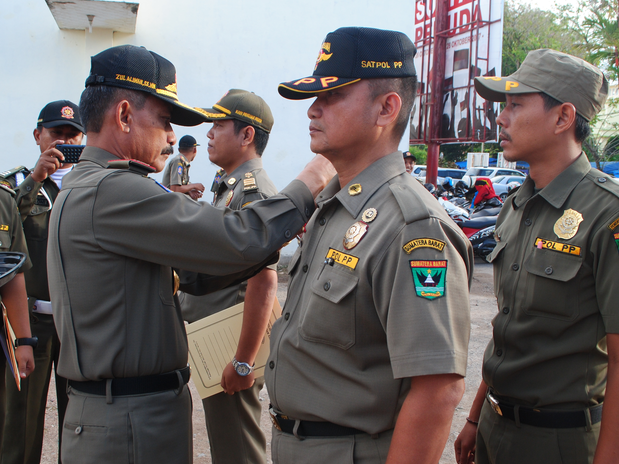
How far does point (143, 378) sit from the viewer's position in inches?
69.0

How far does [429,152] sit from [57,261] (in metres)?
12.6

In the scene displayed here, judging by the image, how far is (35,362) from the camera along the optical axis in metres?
3.09

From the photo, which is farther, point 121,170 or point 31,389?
point 31,389

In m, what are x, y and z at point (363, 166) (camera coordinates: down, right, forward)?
(-0.21, 0.17, 1.69)

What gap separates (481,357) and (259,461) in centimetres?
307

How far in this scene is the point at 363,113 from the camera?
162 centimetres

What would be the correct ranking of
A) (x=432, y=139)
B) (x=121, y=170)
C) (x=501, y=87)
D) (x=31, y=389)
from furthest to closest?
(x=432, y=139) > (x=31, y=389) > (x=501, y=87) > (x=121, y=170)

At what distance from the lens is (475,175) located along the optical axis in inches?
882

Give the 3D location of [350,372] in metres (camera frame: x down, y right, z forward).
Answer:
(0.37, 0.11, 1.42)

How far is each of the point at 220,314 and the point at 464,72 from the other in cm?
1162

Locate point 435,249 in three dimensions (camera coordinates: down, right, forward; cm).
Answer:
(4, 31, 135)

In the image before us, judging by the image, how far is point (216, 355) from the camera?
8.22ft

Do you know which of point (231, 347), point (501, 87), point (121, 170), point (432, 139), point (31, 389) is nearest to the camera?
point (121, 170)

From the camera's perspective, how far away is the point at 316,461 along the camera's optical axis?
4.81ft

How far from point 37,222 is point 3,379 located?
99 centimetres

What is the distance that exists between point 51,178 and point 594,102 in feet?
10.1

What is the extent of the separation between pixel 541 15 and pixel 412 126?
18.6 metres

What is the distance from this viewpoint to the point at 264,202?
170 centimetres

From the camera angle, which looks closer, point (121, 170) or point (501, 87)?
point (121, 170)

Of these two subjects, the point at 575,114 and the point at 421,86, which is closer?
the point at 575,114

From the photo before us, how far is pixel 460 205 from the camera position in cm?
1193

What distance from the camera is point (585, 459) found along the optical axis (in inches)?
71.2
